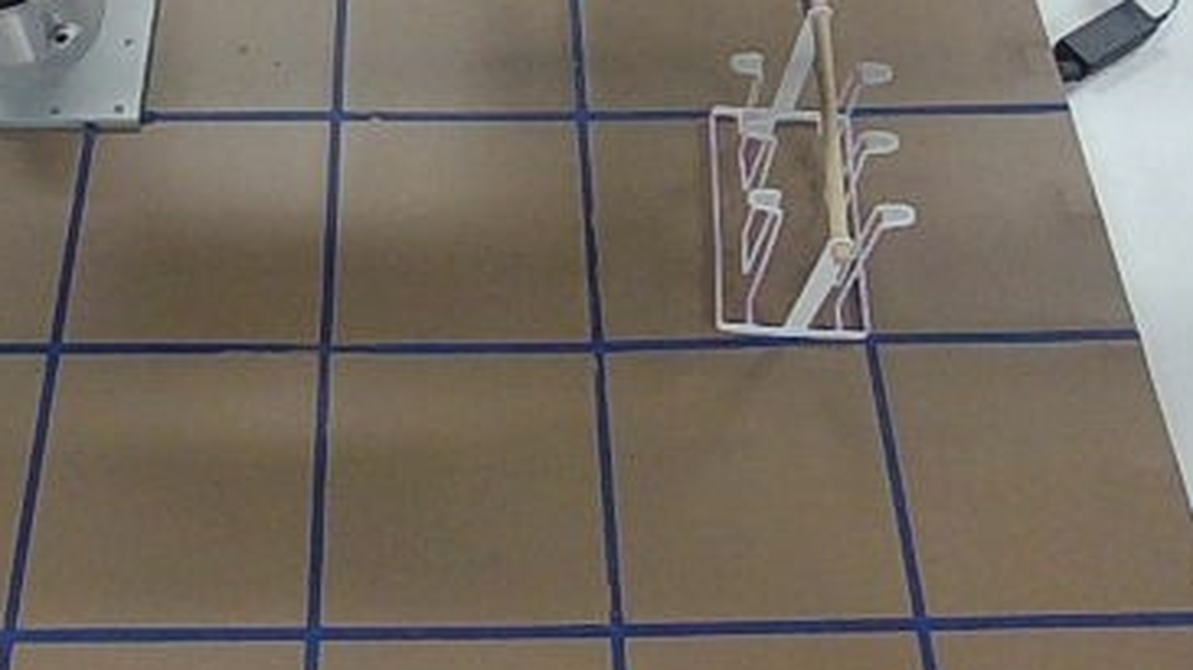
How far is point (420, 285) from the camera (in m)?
1.09
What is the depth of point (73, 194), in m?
1.14
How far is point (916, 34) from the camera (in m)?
1.22
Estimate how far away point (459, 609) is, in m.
0.95
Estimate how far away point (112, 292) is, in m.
1.09
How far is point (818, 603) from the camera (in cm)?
95.0
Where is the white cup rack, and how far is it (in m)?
(795, 233), 1.110 m
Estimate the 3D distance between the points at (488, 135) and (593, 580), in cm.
42.4
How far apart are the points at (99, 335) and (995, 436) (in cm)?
77.6
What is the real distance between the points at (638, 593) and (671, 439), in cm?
13.0
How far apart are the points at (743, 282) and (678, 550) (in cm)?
24.2
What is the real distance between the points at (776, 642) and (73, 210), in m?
0.72
